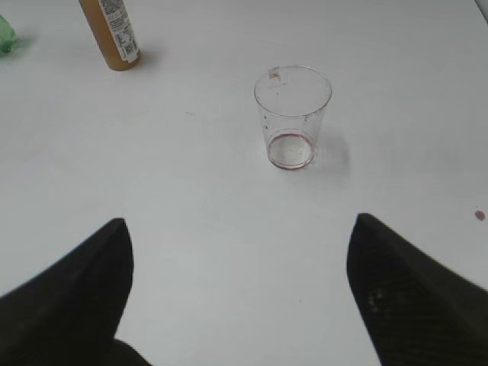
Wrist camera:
- What depth would a depth sensor at the camera report for the cup at pixel x=292, y=94, in millimetres? Reply in plain English.
- The depth at the cup at pixel x=292, y=94 is 397 mm.
- I'm curious how long the cup at pixel x=292, y=94 is. (in millimetres) Reply in plain English.
- End to end, the cup at pixel x=292, y=94 spans about 103 mm.
- Is the cup at pixel x=292, y=94's width under 87 mm? Yes or no?
- yes
